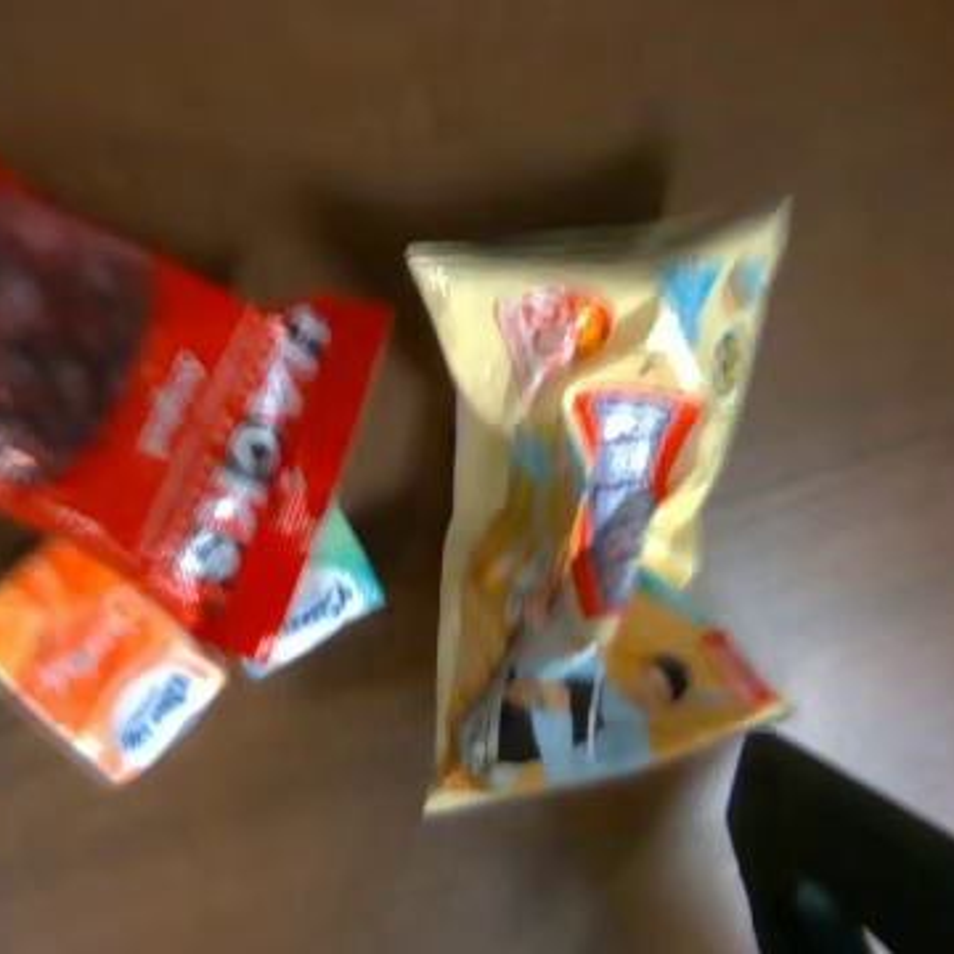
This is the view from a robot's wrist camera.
Q1. In this image, how far are the gripper's fingertips from the red wrapper in cm? No need to be exact. Answer in JSON.
A1. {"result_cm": 20}

Q2. Gripper needs to go left or right to reach the orange snack packet? Answer in JSON.
A2. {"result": "left"}

Q3. In gripper-forward terms, how far away is the orange snack packet from the tips in cm? No need to be exact. Answer in JSON.
A3. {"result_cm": 16}

